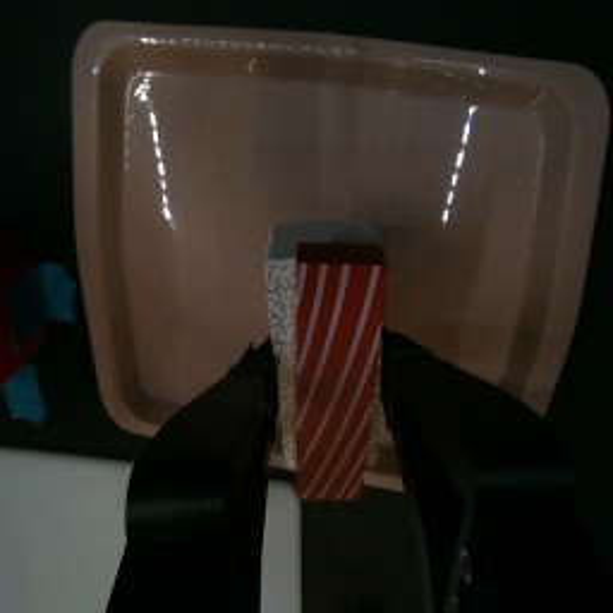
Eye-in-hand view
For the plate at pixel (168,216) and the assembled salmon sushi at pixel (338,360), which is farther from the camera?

the plate

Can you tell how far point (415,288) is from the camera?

approx. 16.9 cm

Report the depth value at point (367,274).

approx. 11.0 cm

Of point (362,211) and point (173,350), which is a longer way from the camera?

point (173,350)

